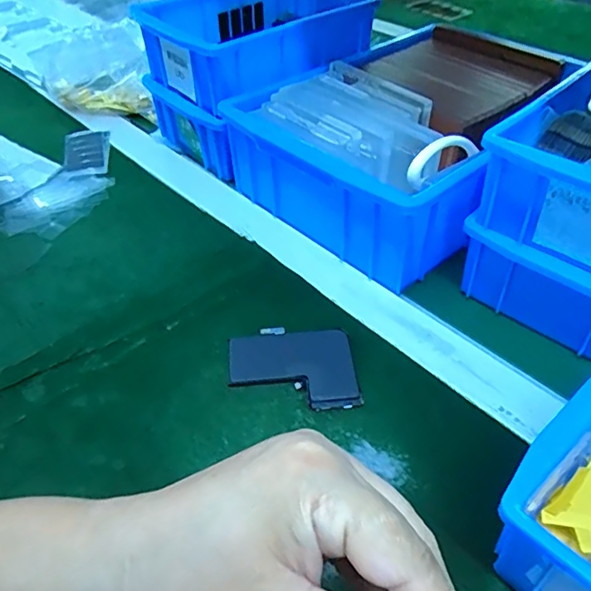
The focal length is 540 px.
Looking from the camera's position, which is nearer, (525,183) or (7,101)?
(525,183)

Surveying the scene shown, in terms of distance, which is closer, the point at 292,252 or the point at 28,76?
the point at 292,252

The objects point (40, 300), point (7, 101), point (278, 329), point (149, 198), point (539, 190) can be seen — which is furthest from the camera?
point (7, 101)

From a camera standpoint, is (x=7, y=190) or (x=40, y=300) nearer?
(x=40, y=300)

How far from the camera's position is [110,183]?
511mm

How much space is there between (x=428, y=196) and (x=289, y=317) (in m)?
0.119

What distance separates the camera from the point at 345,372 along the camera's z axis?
1.078 ft

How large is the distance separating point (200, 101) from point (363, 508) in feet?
1.357

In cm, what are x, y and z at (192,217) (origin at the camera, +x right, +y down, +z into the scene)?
(-9.0, -6.8, 46.9)

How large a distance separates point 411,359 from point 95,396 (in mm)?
194

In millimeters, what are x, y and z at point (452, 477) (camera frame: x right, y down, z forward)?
(83, 96, 284)

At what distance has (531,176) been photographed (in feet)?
0.977

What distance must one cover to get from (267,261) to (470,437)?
191mm

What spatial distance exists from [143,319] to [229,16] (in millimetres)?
361

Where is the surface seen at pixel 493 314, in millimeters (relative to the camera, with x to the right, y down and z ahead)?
(137, 13, 372)

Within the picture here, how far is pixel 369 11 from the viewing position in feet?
1.695

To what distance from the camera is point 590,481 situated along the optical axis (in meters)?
0.259

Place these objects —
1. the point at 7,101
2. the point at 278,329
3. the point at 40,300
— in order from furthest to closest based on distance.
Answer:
1. the point at 7,101
2. the point at 40,300
3. the point at 278,329

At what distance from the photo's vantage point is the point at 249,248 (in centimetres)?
42.2

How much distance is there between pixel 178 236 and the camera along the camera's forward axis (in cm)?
44.9

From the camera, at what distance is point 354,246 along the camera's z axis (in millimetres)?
395

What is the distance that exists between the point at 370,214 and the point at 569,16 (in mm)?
717

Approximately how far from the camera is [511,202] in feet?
1.037
